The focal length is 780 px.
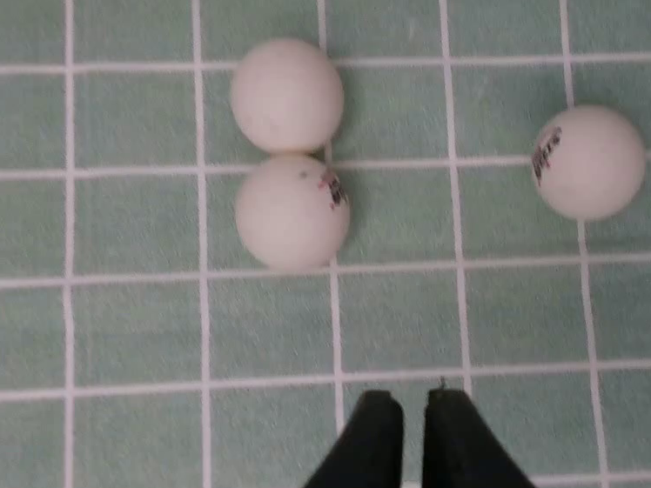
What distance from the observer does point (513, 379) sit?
0.285 metres

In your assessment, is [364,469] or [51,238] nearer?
[364,469]

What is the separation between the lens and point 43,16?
311 millimetres

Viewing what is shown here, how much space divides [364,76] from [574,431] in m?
0.156

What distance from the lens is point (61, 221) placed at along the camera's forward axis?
0.981ft

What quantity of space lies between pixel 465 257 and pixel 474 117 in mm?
55

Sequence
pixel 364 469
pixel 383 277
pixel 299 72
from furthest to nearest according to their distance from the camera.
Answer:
1. pixel 383 277
2. pixel 299 72
3. pixel 364 469

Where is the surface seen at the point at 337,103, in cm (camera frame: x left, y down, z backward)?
(-0.4, -5.0, -28.0)

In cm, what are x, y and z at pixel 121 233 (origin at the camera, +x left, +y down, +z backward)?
(7.4, -0.4, -29.8)

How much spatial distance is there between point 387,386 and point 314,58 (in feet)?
0.394

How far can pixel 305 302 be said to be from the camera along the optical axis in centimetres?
29.2

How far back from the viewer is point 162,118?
30.4 cm

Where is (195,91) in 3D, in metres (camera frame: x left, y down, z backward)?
(0.049, -0.058, -0.305)

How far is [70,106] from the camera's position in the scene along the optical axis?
1.002ft

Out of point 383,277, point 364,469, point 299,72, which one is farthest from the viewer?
point 383,277

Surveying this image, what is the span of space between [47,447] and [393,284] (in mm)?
135

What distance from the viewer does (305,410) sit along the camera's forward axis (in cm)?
28.6

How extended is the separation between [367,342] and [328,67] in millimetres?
100

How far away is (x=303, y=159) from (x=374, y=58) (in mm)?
63

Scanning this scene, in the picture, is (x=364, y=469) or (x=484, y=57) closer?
(x=364, y=469)

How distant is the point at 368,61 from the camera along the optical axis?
0.305 metres

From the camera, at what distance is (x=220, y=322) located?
291mm
